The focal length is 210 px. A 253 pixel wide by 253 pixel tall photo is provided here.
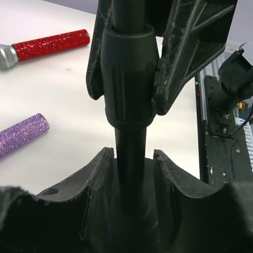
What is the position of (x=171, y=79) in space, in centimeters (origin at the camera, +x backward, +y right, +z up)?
(-8.0, 1.8, 1.8)

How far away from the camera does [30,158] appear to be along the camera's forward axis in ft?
1.233

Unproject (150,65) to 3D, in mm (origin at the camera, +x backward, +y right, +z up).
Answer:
(-80, 10, 24)

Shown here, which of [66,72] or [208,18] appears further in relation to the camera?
[66,72]

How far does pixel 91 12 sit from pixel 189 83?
15.57 inches

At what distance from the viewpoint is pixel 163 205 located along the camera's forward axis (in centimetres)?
9.6

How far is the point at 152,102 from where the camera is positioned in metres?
0.088

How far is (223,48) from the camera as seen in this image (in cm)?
12.6

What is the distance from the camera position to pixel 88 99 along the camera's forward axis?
0.467 meters

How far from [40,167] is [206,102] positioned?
1.344ft

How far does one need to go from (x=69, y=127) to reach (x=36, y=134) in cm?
6.4

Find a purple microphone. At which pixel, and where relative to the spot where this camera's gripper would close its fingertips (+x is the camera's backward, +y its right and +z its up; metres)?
(5, 141), offset (-0.203, -0.205, -0.006)

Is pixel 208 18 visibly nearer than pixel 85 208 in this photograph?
No

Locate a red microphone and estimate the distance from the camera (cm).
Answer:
(48, 43), 49.2 cm

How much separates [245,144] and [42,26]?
0.609 meters

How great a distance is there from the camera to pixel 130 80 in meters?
0.079

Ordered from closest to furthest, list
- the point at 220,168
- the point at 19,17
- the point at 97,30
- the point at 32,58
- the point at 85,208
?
1. the point at 85,208
2. the point at 97,30
3. the point at 220,168
4. the point at 32,58
5. the point at 19,17

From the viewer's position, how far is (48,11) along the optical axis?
0.616m

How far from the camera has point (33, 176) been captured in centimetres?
36.0
